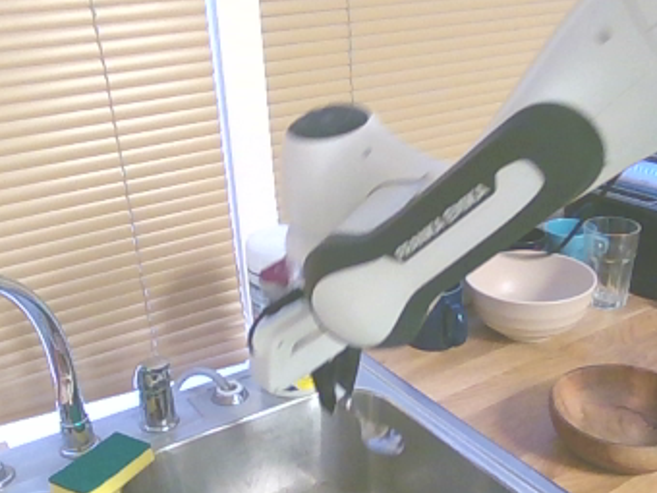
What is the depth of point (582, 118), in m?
0.434
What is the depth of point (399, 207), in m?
0.579
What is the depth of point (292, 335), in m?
0.701
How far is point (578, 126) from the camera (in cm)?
43.3
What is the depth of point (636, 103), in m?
0.430
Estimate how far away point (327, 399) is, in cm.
83.2
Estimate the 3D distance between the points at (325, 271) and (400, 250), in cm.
6.7
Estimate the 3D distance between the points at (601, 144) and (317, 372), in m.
0.438
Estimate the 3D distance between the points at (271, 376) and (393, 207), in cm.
22.0
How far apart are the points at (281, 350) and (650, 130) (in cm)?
38.0
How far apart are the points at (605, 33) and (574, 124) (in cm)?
5.3
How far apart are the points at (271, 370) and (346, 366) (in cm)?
12.7
